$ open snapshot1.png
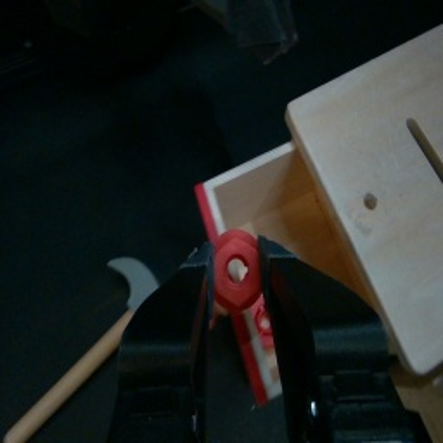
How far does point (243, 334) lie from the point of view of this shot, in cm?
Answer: 16.7
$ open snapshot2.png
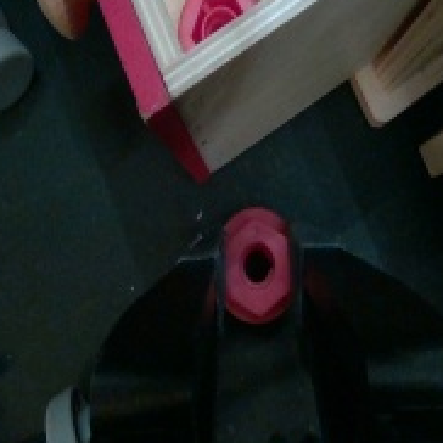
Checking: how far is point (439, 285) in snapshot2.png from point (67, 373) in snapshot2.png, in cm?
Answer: 15.1
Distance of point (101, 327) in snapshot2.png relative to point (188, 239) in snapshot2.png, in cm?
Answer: 4.3
